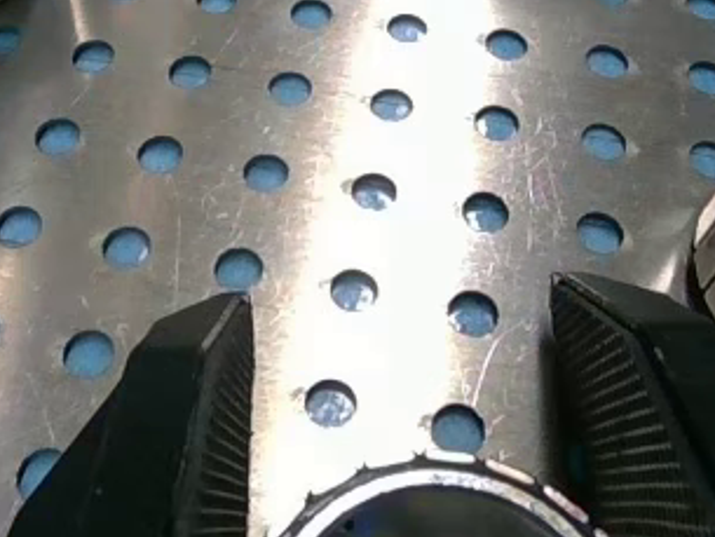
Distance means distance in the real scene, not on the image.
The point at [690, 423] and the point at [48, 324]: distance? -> Roughly 8.0 cm
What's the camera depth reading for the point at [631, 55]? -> Roughly 14.6 cm
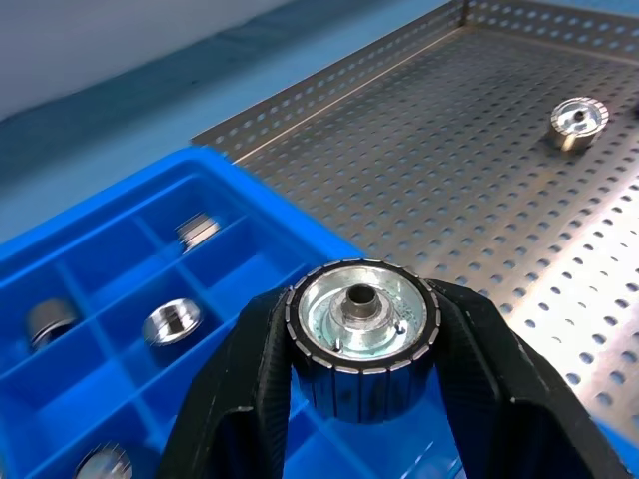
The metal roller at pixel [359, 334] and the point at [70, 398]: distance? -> Roughly 21.4 cm
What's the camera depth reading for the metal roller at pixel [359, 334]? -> Roughly 8.6 cm
